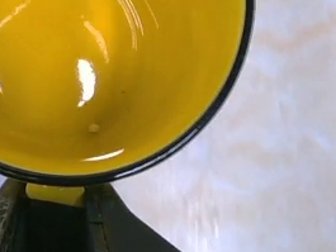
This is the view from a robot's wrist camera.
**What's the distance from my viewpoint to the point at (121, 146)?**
about 132 mm

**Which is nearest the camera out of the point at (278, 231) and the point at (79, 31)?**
the point at (79, 31)

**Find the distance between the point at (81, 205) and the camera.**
about 120 mm

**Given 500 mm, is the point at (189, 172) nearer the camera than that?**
yep

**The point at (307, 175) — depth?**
about 316 mm

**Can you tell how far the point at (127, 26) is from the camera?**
about 163 mm

